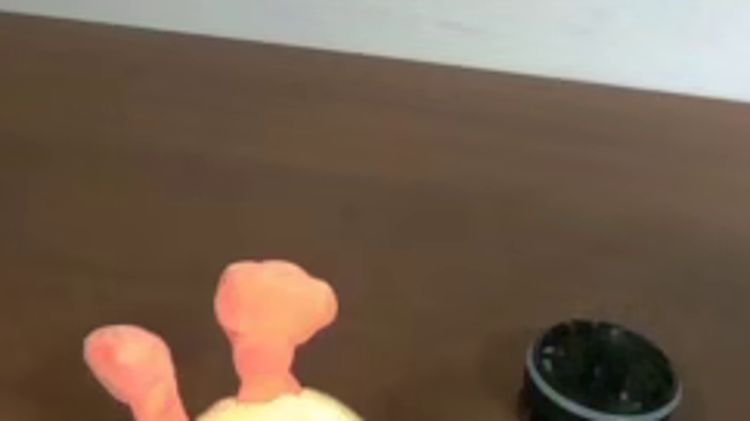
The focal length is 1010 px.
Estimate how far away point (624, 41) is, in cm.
58.7
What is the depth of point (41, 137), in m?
0.52
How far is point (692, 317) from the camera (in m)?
0.41
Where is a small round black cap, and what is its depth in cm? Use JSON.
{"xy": [605, 391], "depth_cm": 35.2}
